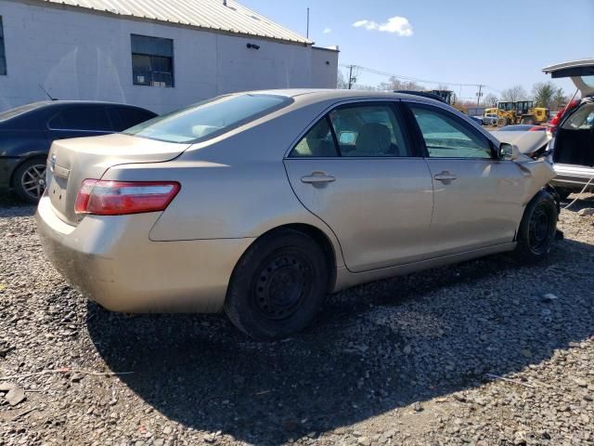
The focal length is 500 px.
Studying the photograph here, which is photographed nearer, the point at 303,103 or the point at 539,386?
the point at 539,386

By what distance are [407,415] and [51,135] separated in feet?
21.6

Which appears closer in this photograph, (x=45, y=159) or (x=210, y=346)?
(x=210, y=346)

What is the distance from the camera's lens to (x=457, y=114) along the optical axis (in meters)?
4.23

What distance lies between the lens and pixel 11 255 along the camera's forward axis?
464 cm

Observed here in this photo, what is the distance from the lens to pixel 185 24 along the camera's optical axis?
1614 cm

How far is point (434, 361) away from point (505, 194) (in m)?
2.01

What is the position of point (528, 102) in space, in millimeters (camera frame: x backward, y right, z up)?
(-48000, 22131, 11487)

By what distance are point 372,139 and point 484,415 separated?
1.99 meters

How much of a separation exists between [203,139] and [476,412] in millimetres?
2124

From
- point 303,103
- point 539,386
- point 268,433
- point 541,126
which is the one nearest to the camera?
point 268,433

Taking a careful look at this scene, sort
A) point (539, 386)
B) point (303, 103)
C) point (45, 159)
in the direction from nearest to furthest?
1. point (539, 386)
2. point (303, 103)
3. point (45, 159)

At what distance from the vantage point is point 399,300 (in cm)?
397

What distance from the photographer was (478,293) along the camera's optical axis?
4148 mm

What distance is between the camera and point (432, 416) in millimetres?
2553

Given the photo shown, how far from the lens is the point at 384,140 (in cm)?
375

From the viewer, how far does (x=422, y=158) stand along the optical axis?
3.84 metres

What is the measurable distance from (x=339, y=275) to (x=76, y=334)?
1766 mm

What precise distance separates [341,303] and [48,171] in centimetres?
232

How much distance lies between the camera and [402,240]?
3736 millimetres

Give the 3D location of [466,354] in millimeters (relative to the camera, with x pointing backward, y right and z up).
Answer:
(-3162, 1066, -827)

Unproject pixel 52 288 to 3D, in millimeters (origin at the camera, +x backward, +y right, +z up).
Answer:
(-3848, -1874, -501)

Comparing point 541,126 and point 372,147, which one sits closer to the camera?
point 372,147
